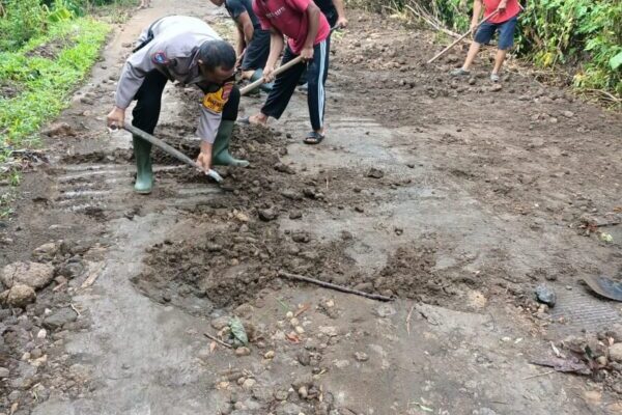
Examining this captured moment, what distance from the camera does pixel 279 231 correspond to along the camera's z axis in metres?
3.06

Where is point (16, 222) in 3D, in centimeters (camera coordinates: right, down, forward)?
(-171, 9, 301)

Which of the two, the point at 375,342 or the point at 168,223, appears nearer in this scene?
the point at 375,342

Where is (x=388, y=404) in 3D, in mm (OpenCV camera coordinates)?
(300, 763, 2012)

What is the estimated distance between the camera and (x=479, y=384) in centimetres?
212

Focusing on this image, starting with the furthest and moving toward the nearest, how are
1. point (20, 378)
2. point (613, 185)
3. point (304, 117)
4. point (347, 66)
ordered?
point (347, 66) → point (304, 117) → point (613, 185) → point (20, 378)

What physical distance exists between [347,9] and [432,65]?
506cm

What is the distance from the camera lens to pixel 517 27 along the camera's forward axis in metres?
7.06

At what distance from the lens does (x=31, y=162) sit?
3689 millimetres

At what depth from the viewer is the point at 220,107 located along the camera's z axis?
3129 millimetres

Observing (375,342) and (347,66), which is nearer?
(375,342)

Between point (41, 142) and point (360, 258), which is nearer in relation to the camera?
point (360, 258)

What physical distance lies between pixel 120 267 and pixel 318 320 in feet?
3.48

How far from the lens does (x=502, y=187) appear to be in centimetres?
382

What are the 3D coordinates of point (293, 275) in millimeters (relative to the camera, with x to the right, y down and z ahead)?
(-88, 349, 2660)

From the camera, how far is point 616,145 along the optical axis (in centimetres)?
470

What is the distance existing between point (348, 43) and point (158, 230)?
624 cm

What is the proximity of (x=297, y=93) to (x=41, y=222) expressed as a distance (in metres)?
3.36

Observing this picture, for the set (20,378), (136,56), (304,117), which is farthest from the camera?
(304,117)

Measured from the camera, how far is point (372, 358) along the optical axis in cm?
220

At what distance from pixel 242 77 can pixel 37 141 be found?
7.85 ft

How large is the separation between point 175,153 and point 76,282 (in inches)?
40.4

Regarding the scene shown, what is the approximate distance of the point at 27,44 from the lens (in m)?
8.34
